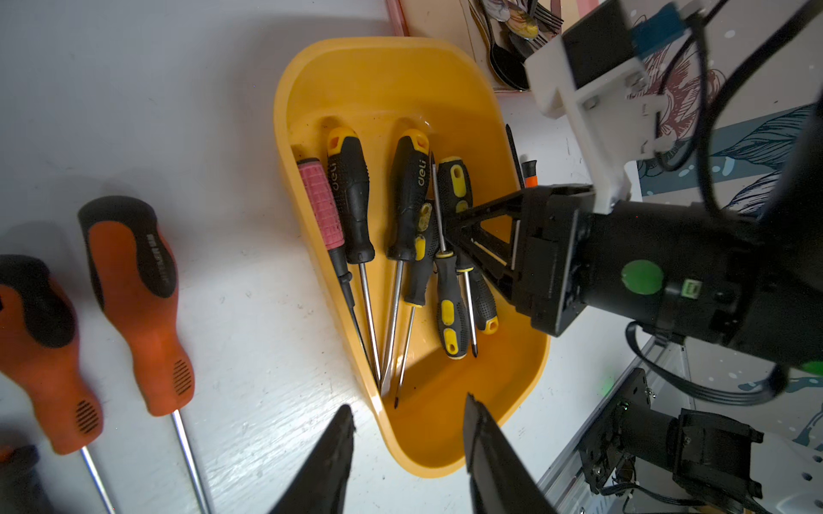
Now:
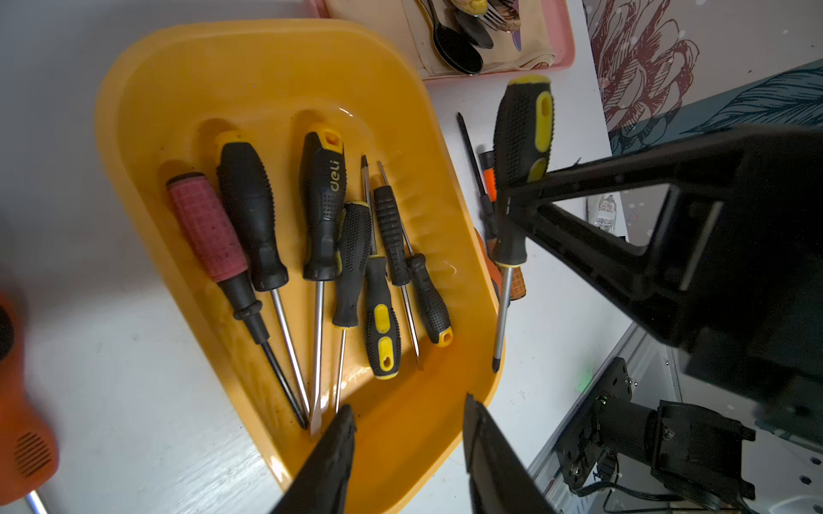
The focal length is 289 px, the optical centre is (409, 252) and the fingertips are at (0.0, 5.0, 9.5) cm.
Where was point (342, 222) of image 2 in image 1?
[421, 213]
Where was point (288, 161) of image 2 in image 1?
[386, 157]
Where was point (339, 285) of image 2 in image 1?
[412, 269]
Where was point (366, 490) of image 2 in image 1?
[429, 447]
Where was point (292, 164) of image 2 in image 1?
[388, 159]
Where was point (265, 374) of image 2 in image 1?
[353, 334]
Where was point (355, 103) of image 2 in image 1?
[434, 111]
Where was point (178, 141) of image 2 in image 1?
[301, 130]
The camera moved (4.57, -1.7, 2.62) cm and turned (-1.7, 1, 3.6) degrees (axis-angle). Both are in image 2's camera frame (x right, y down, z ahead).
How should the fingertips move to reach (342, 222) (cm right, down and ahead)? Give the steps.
Same point in image 1: (421, 213)
Lens distortion: small
Without the rotation = (421, 213) rotated by (1.7, -1, -3.6) degrees = (413, 204)
Shift in x = 413 - 342 = 71 px
Pixels from centre = 413 - 409 = 4 px
Depth = (focal length * move right - pixels from centre * move ahead) / shift = (289 * 4.57 - 4 * 2.62) / 71 = (1320.73 - 10.48) / 71 = 1310.25 / 71 = 18.5 cm
Right of the camera = (x - centre x) * depth / focal length = (342 - 409) * 18.5 / 289 = -4.3 cm
Down from the camera = (y - centre y) * depth / focal length = (222 - 252) * 18.5 / 289 = -1.9 cm
From the fingertips = (right, down, depth) - fingertips = (-4.3, -1.9, 18.5) - (0.0, 5.0, 9.5) = (-4.3, -6.9, 9.0) cm
Would the fingertips close on that exact spot? no
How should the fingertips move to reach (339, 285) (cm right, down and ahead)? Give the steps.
Same point in image 1: (412, 269)
Lens distortion: small
Without the rotation = (412, 269) rotated by (1.7, -1, -3.6) degrees = (408, 260)
Shift in x = 408 - 339 = 69 px
Pixels from centre = 408 - 409 = -1 px
Depth = (focal length * move right - pixels from centre * move ahead) / shift = (289 * 4.57 - (-1) * 2.62) / 69 = (1320.73 - (-2.62)) / 69 = 1323.35 / 69 = 19.2 cm
Right of the camera: about -4.6 cm
Down from the camera: about 2.0 cm
From the fingertips = (right, down, depth) - fingertips = (-4.6, 2.0, 19.2) - (0.0, 5.0, 9.5) = (-4.6, -3.0, 9.7) cm
Would the fingertips close on that exact spot? no
